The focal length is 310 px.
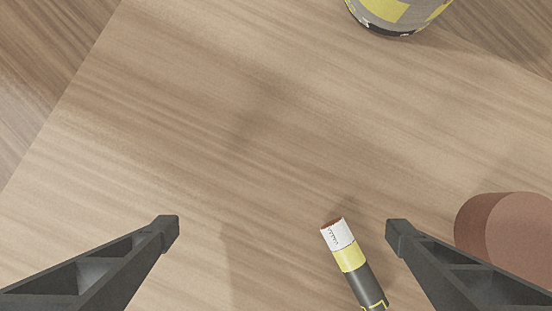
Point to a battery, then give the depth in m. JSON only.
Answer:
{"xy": [354, 265], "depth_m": 0.160}

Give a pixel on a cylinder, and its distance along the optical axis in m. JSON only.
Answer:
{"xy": [509, 233], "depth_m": 0.159}

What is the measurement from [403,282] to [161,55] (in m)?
0.190

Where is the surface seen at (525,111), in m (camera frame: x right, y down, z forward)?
(0.158, -0.028, 0.197)

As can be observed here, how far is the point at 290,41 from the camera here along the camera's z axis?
191 millimetres

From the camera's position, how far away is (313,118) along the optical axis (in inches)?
7.26

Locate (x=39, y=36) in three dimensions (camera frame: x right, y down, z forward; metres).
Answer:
(-0.136, -0.068, 0.179)

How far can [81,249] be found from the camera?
163 mm

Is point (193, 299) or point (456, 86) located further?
point (456, 86)

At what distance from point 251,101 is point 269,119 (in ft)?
0.050

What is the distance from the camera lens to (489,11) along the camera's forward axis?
207 mm

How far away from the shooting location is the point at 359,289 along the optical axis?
0.160m

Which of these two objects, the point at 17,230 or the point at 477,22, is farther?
the point at 477,22

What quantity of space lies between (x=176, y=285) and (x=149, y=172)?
62mm

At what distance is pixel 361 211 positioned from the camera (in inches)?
7.03

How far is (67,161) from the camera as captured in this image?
0.554ft

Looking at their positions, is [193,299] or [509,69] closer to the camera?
[193,299]

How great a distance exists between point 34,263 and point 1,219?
0.029m

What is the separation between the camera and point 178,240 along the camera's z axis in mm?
168
